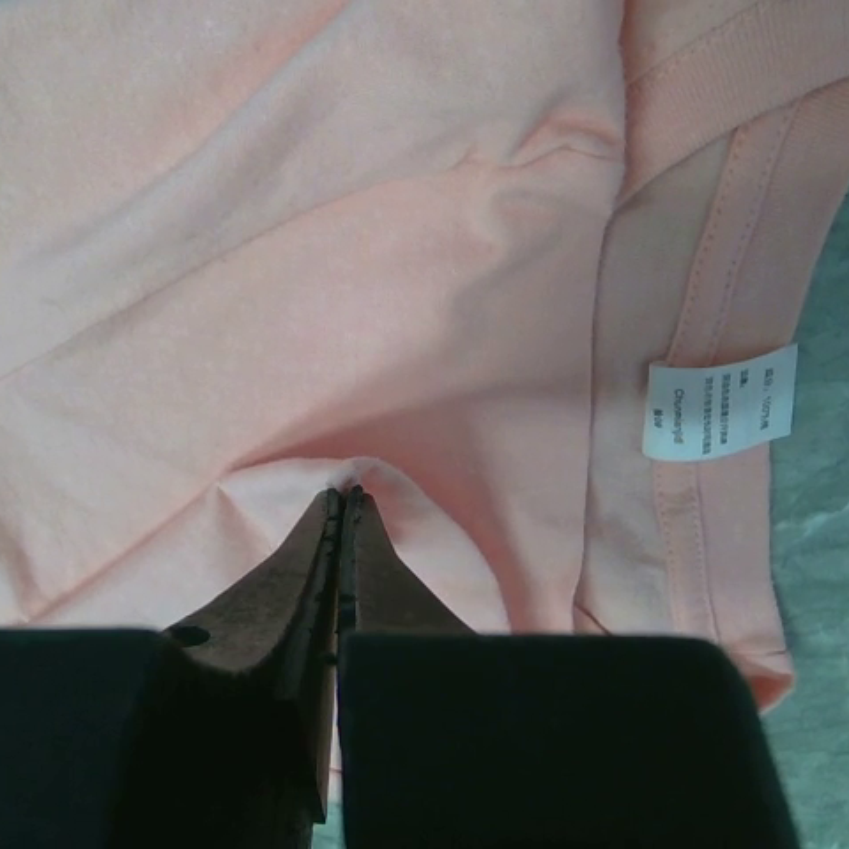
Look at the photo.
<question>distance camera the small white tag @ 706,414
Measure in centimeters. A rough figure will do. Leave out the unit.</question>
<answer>17</answer>
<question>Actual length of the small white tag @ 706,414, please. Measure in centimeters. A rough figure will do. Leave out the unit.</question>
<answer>3</answer>
